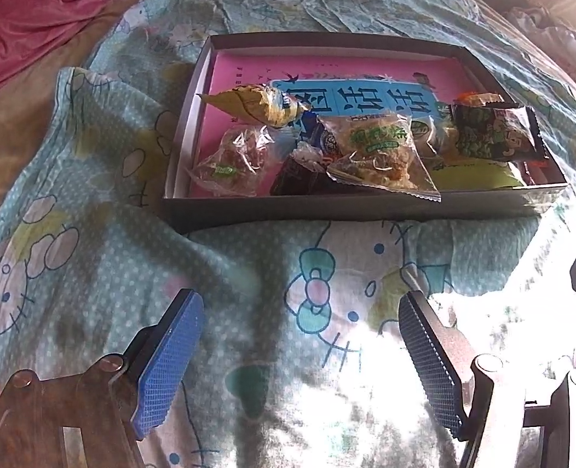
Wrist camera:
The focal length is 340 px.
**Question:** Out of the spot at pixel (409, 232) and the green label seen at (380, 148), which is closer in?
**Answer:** the green label seen at (380, 148)

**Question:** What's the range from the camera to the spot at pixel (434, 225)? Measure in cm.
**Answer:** 21.3 cm

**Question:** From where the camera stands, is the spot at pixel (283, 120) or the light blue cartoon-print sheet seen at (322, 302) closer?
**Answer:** the light blue cartoon-print sheet seen at (322, 302)

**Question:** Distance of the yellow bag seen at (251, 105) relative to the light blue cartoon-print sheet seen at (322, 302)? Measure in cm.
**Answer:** 12.3 cm

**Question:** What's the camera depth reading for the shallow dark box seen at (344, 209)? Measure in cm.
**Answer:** 19.8 cm

